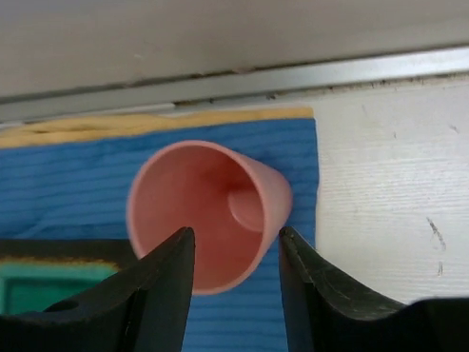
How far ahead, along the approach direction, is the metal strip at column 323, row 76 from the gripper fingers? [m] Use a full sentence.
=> Projected onto the approach axis, the distance from the fingertips to the metal strip at column 323, row 76 comes to 0.205 m.
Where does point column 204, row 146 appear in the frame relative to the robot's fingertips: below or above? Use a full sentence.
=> In the frame, point column 204, row 146 is above the robot's fingertips.
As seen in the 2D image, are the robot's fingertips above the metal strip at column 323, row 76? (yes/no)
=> No.
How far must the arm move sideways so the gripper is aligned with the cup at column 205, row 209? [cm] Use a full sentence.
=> The TCP must translate sideways to align with the cup at column 205, row 209, by 2.8 cm to the left.
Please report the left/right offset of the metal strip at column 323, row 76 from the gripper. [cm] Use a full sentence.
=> Taken left-right from the claw, the metal strip at column 323, row 76 is located 7.2 cm to the right.
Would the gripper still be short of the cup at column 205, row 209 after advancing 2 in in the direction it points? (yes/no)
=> Yes
